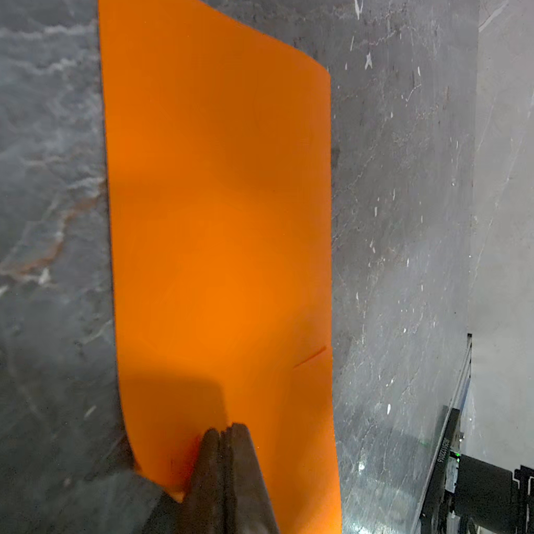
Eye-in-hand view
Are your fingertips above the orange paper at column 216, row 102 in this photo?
No.
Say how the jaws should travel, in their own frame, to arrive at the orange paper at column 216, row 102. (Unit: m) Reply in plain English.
Looks like 0.001 m to the left, 0.079 m up and 0.036 m forward.
